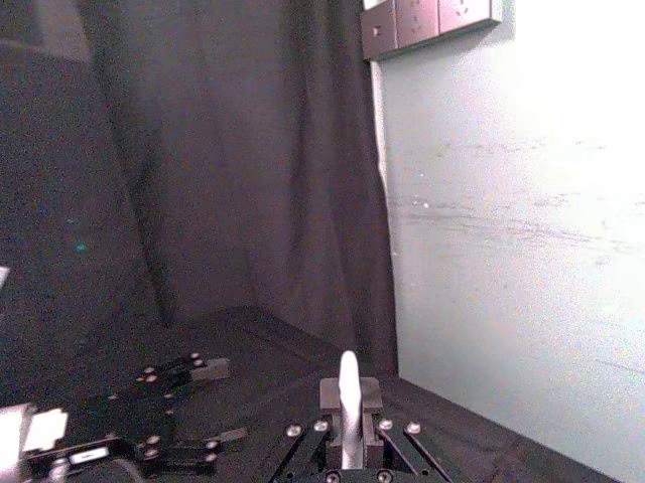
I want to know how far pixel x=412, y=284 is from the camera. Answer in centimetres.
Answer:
87.2 centimetres
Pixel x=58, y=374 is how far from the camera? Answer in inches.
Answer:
25.3 inches
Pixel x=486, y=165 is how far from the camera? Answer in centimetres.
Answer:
68.6 centimetres
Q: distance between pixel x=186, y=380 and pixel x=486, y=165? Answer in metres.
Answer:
0.583 metres
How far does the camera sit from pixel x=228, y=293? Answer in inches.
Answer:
32.7 inches
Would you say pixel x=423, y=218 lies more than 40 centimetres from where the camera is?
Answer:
Yes
